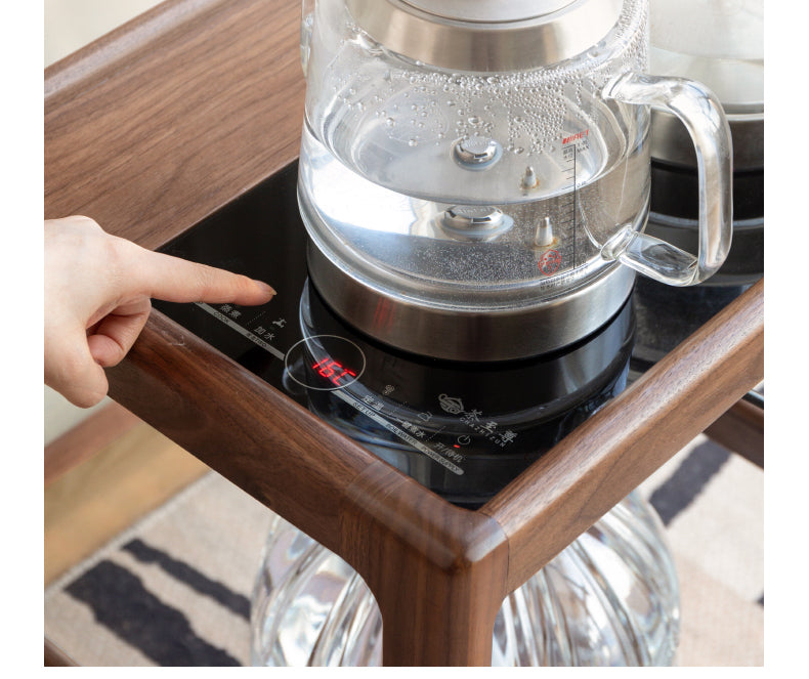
Relative to the camera, the glass water jug at x=527, y=624 sits at a depth of 102.0 cm.
Measured point to point, point x=698, y=122 and the glass water jug at x=527, y=624 are 43.2 cm apart.
The camera is separated from point x=441, y=3 by 67.8 cm.
Taking depth into account, point x=436, y=546 and point x=388, y=74 are 21.0 cm apart.
The range from the camera to point x=436, y=546 is 65.3 cm.
Point x=388, y=74 appears at a camera distance of 73.1 cm.
